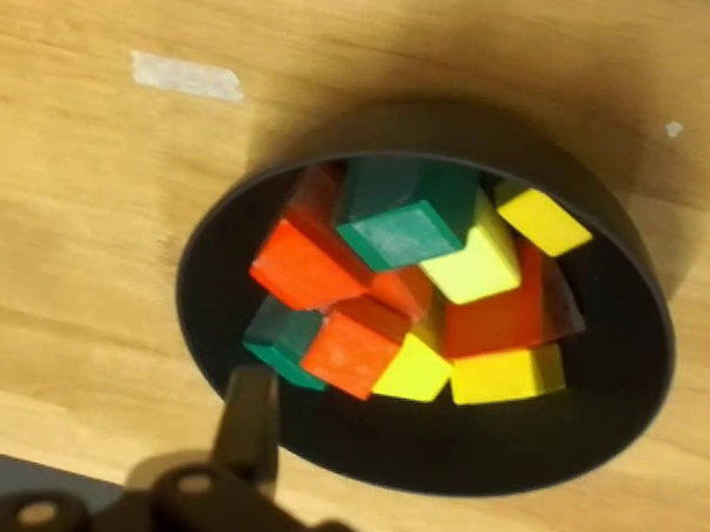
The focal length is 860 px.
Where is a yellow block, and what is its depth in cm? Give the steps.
Pixel: (531, 213)
Opposite edges: (498, 184), (573, 247)
Apparent span = √((573 − 498)² + (247 − 184)²) = 98 px
Actual span ≈ 3.4 cm
Distance from the camera = focal length × actual span / apparent span = 860 × 3.4 / 98 = 29.8 cm
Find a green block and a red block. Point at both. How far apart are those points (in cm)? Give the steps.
Green block: at (401, 219), depth ≈ 27.5 cm
Red block: at (355, 347), depth ≈ 30.9 cm
Gap across the image ≈ 4.5 cm
Depth gap = 30.9 − 27.5 = 3.4 cm
Distance = √(gap across the image² + depth gap²) = √(4.5² + 3.4²) = 5.6 cm
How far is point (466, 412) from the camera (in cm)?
36.7
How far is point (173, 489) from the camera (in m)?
0.111
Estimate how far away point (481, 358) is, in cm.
33.3
